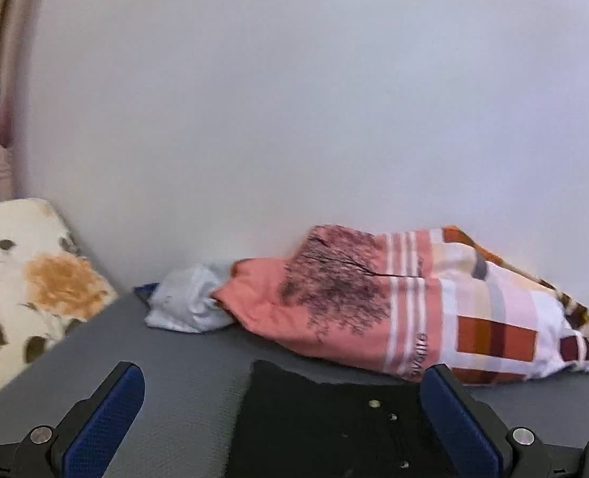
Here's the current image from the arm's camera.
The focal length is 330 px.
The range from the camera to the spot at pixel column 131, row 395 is 9 cm.
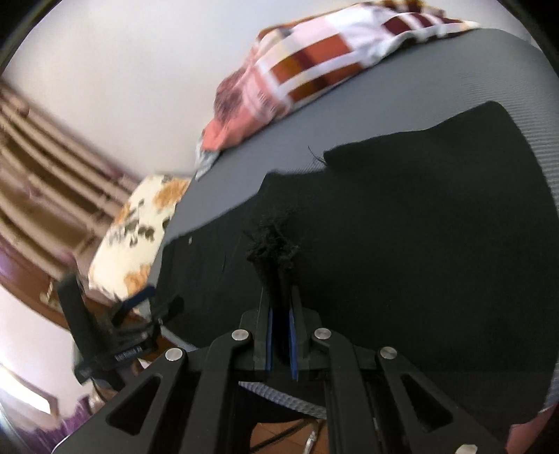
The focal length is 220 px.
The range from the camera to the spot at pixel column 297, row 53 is 32 cm.
